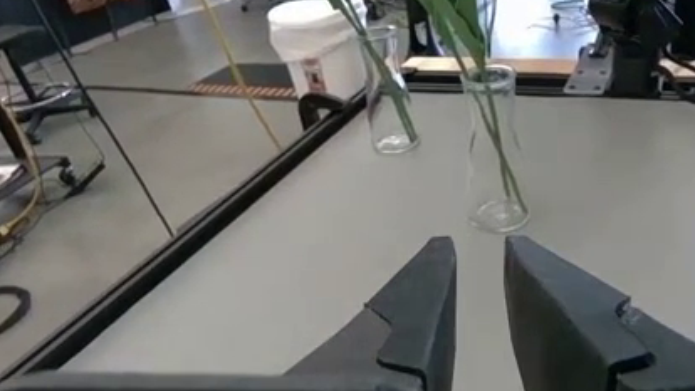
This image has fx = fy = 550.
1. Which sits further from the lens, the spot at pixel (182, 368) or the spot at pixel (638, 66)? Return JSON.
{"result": "spot at pixel (638, 66)"}
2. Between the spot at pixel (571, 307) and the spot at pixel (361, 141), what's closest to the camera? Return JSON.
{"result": "spot at pixel (571, 307)"}
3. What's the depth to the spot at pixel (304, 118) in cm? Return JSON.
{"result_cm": 78.6}
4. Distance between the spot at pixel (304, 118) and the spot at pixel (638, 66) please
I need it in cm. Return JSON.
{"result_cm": 44.7}
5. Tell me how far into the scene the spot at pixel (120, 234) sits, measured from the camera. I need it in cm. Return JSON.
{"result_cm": 234.3}
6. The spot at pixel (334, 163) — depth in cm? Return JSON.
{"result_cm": 65.5}
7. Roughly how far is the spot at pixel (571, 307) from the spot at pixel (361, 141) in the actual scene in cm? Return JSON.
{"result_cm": 62.3}
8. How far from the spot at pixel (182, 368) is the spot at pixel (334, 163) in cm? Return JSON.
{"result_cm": 29.9}
